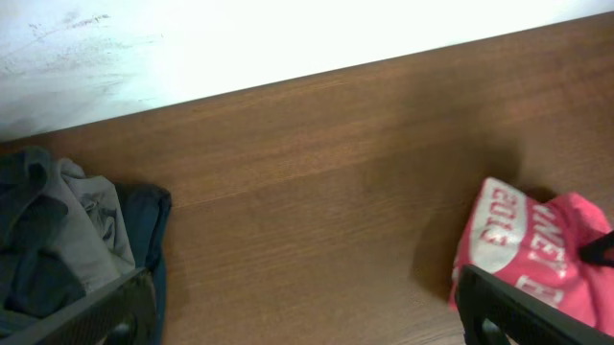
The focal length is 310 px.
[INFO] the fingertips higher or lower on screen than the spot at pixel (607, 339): Higher
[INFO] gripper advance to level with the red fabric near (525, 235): 23.0 cm
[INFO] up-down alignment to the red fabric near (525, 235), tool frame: Down by 15.8 cm
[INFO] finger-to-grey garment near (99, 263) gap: 30.1 cm
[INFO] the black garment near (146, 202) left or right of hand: Left
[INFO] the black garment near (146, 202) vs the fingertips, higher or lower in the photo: Higher
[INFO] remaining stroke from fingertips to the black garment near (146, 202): 24.5 cm
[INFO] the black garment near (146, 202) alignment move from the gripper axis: Left by 19.2 cm / down by 12.2 cm
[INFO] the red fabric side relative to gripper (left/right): Right
